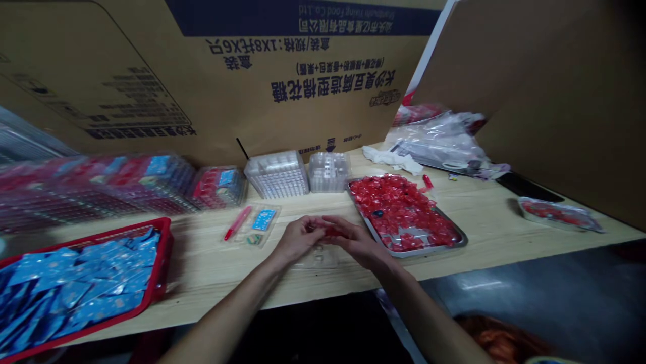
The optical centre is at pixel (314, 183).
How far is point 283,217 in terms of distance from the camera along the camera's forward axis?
43.4 cm

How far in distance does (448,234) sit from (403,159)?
35.2cm

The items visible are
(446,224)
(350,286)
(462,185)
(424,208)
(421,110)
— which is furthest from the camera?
(421,110)

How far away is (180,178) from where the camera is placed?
0.412 metres

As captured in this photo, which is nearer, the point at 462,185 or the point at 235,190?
the point at 235,190

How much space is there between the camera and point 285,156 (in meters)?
0.450

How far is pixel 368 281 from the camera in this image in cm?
31.0

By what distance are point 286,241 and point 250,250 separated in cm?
14.8

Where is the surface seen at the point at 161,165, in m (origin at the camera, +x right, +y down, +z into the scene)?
(-0.362, -0.057, 0.381)

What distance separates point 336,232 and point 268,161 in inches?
11.71

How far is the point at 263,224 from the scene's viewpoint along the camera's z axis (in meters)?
0.415

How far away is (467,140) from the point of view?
63.4 cm

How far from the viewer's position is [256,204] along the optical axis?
0.478 metres

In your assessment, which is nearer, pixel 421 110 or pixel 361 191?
pixel 361 191

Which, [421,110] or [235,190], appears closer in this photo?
[235,190]

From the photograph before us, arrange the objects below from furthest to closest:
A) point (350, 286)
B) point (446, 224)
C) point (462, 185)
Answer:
point (462, 185), point (446, 224), point (350, 286)

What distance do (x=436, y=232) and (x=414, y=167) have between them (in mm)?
307

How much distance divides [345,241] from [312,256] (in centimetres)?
11.7

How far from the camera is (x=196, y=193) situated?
0.410 m

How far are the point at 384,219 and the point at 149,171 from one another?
583 millimetres

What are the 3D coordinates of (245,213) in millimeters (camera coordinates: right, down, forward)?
(-190, 108, 449)

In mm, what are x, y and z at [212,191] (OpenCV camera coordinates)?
(-270, 25, 428)

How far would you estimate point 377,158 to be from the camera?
24.51 inches
